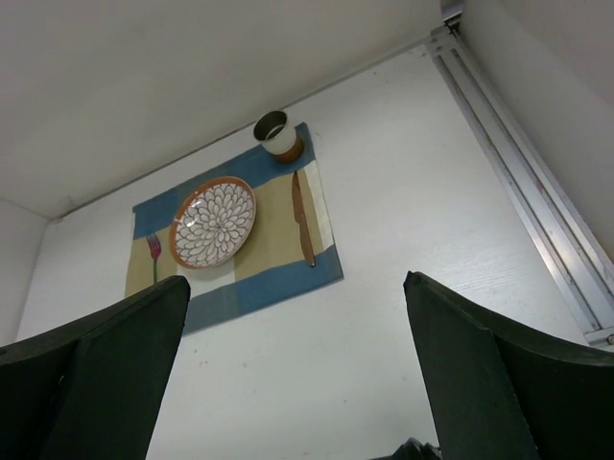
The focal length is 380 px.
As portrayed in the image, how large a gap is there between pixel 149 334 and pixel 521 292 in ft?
1.656

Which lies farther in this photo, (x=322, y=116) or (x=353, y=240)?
(x=322, y=116)

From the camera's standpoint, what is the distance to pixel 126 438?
3.91 inches

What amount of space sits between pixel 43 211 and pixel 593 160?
1242mm

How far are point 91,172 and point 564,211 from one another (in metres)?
1.015

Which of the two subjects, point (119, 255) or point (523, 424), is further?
point (119, 255)

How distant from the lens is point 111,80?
0.758 meters

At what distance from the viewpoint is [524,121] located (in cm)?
61.5

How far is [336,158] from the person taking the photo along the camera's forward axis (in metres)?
0.727

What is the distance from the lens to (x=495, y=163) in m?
0.606

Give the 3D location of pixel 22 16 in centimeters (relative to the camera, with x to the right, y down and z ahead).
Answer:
(-48.7, -36.8, 64.0)

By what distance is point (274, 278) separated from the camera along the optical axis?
659mm

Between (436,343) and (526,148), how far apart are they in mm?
595

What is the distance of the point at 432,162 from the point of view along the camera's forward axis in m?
0.638

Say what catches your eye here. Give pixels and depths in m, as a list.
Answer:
- plate [213, 220]: 0.777 m

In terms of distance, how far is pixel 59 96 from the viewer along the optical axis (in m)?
0.770

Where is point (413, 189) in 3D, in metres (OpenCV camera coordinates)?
(0.173, -0.072, 0.629)

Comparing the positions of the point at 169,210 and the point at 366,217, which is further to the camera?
the point at 169,210
